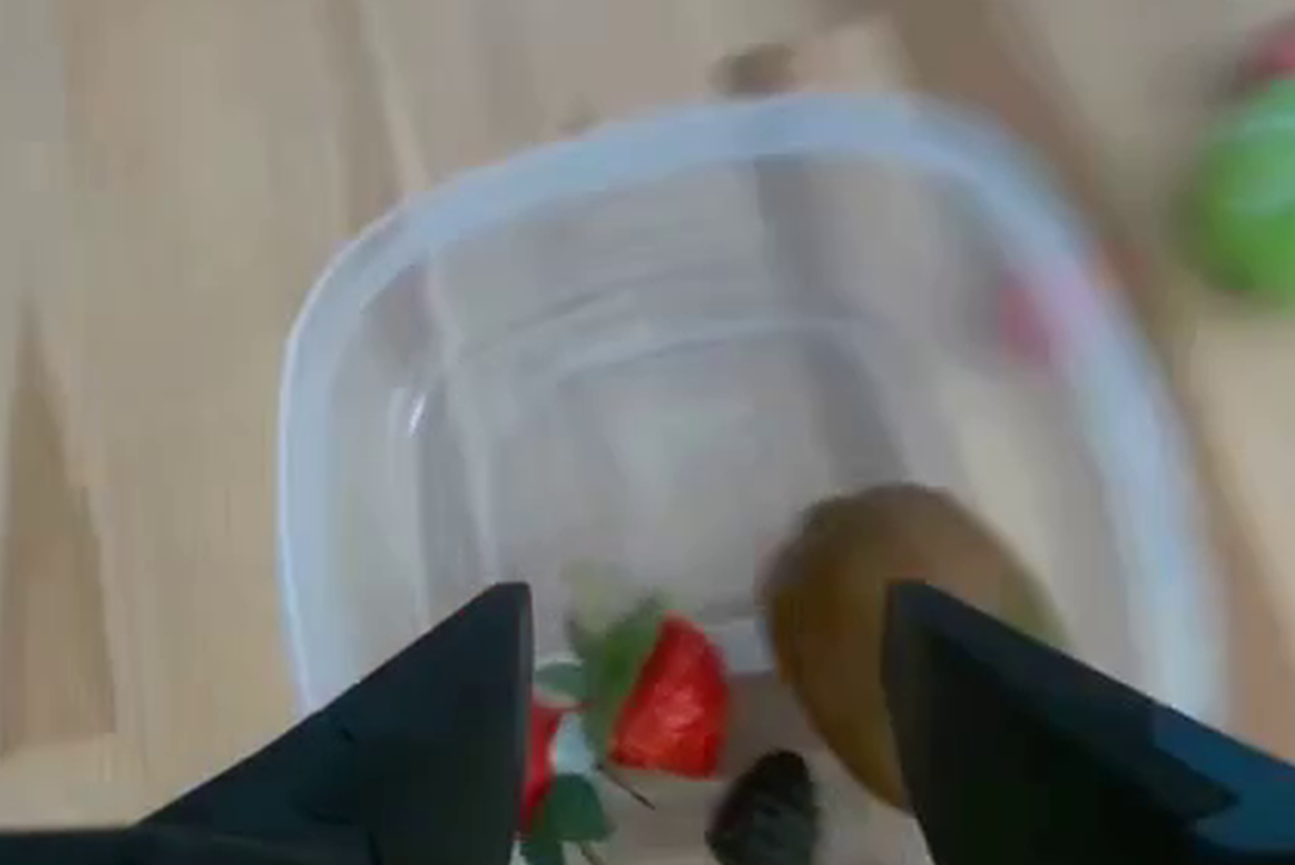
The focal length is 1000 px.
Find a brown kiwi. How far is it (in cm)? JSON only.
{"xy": [896, 531], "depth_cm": 19.2}
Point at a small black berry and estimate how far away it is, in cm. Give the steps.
Location: (767, 814)
Edge pixels: (723, 798), (820, 837)
Span in pixels = √((820 - 723)² + (837 - 798)²) = 105 px
Physical span ≈ 2.2 cm
Distance from the camera = focal length · physical span / span in pixels = 1000 · 2.2 / 105 = 21.0 cm
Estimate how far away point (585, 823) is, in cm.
22.4
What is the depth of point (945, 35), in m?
0.257
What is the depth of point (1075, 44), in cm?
25.4
